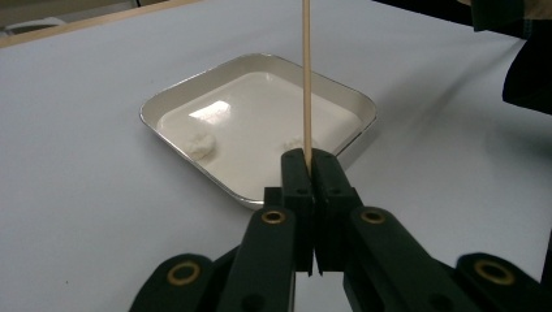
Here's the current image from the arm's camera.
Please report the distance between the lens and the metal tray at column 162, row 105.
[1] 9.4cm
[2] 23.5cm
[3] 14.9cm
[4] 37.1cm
2
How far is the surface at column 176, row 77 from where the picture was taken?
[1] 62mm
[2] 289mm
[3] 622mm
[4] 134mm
2
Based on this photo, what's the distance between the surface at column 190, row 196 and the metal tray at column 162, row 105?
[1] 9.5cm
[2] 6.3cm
1
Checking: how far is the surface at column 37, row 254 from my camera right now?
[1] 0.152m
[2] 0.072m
1
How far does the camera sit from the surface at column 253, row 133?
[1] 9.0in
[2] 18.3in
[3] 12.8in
1
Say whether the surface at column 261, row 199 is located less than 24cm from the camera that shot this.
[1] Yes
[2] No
1
